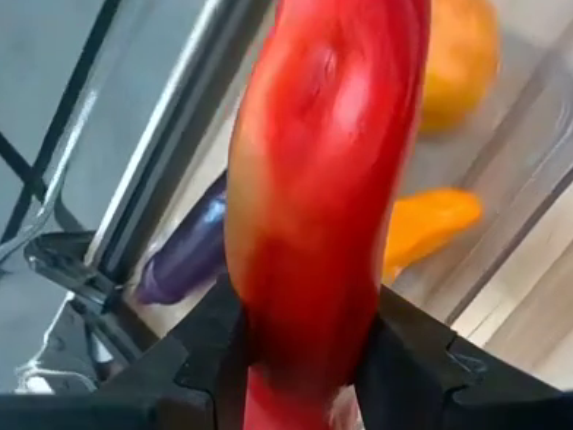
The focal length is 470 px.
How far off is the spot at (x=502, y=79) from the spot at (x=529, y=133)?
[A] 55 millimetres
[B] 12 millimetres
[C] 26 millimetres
[C]
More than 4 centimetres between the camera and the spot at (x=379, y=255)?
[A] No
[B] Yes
[B]
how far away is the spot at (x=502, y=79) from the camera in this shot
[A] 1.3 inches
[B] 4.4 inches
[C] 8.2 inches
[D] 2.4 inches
[C]
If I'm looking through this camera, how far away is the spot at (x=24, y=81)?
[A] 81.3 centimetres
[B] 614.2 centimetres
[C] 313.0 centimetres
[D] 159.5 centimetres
[D]
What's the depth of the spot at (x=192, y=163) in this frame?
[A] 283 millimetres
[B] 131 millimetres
[A]
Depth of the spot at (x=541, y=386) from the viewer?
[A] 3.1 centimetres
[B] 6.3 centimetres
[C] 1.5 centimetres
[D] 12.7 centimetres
[B]
